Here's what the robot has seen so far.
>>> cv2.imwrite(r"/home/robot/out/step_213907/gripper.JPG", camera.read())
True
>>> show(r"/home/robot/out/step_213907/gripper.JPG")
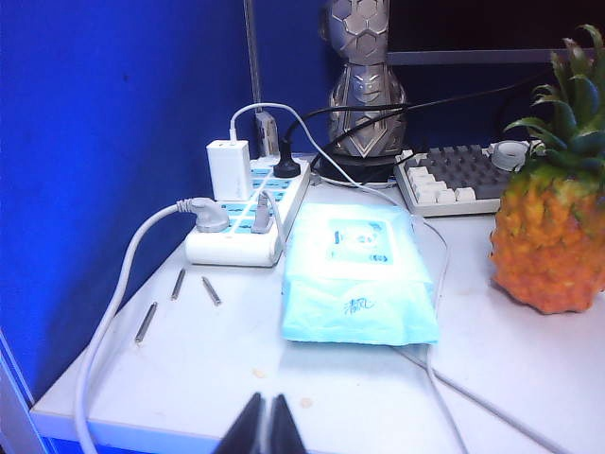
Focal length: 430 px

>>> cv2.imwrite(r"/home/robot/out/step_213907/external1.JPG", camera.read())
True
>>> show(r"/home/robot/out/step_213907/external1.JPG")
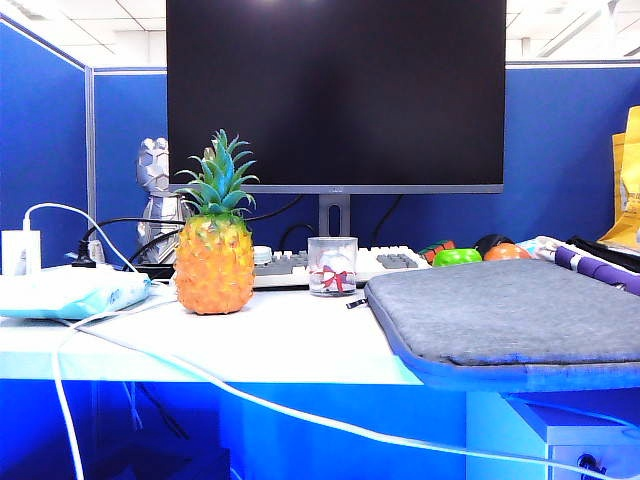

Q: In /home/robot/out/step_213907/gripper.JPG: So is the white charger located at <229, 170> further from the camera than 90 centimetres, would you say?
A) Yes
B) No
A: B
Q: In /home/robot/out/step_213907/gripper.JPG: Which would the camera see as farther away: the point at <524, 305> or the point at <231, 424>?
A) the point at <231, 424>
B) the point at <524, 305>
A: B
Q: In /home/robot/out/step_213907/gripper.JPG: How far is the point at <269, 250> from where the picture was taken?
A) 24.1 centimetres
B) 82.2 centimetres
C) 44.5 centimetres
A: C
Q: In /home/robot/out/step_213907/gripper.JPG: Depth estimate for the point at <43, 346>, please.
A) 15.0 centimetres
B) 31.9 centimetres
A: B
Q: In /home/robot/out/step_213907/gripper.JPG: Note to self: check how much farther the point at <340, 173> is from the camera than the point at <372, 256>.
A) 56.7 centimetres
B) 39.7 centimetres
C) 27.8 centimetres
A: C
